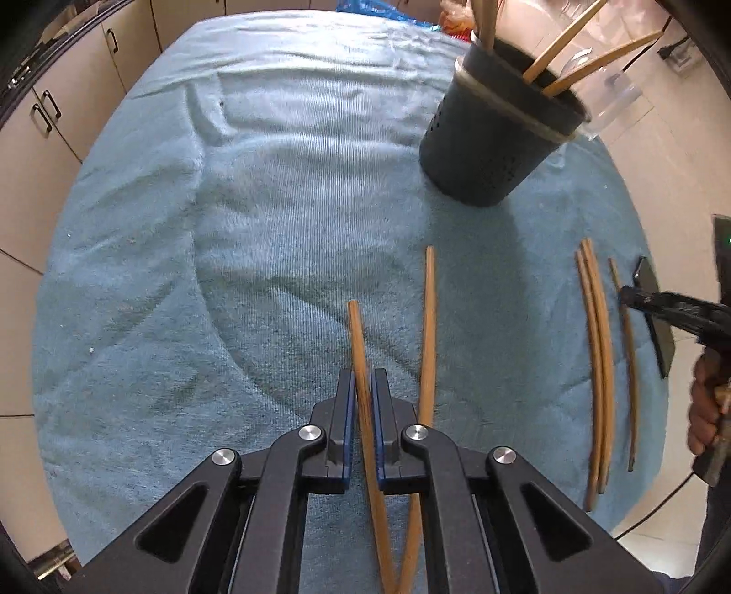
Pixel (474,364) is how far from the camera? Around 5.9 inches.
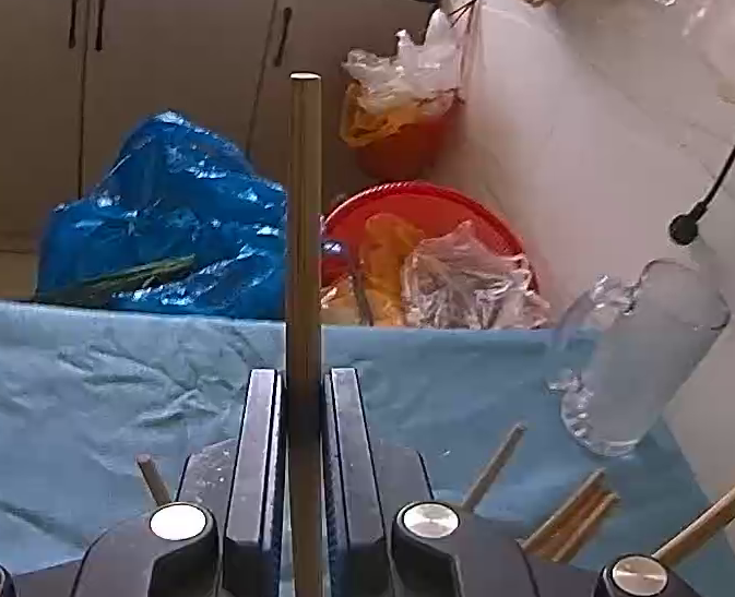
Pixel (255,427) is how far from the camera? Around 4.1 inches.
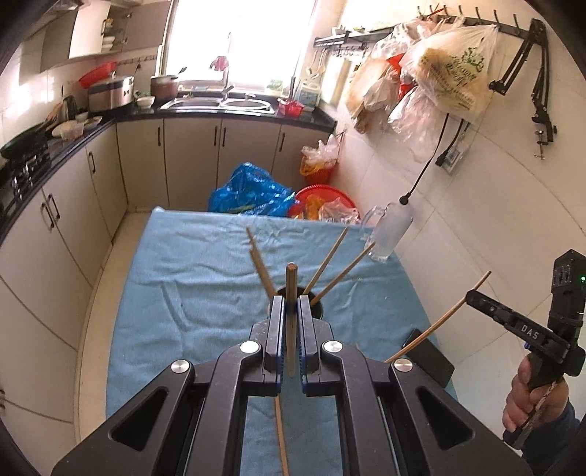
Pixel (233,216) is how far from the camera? Around 23.2 inches.
